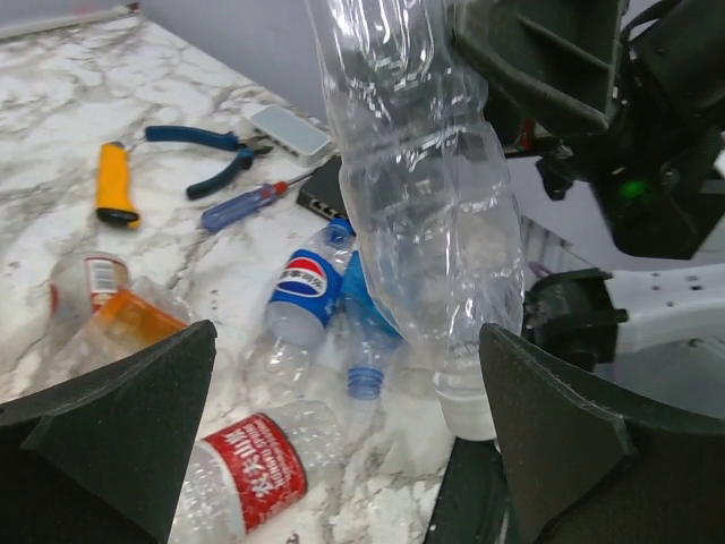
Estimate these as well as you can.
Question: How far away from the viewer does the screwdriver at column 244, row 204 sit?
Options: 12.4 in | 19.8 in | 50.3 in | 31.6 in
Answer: 19.8 in

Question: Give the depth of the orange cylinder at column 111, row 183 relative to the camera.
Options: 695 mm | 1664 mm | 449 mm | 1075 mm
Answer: 449 mm

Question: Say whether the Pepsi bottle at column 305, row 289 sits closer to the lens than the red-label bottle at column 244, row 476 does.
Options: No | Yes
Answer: No

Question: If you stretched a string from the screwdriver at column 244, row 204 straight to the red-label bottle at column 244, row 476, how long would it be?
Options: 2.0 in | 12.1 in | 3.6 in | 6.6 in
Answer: 12.1 in

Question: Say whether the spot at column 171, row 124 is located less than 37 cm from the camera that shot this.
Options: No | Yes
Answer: No

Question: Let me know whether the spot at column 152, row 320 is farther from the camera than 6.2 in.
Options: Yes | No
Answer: Yes

